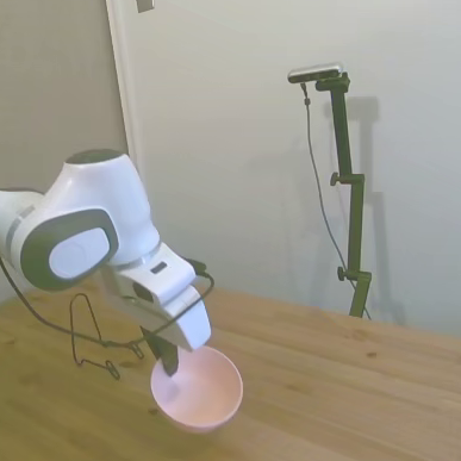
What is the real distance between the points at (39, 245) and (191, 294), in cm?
19.0
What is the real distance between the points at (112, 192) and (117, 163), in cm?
3.3
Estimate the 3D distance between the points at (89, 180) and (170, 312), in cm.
17.9
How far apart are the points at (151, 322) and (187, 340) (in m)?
0.07
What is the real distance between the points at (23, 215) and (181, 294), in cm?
20.5
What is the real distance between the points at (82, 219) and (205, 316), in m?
0.20
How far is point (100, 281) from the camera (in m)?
0.68
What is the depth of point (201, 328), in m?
0.57
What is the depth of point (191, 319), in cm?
55.6
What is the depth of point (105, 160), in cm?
51.9
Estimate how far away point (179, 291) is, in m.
0.56
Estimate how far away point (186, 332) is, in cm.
55.3
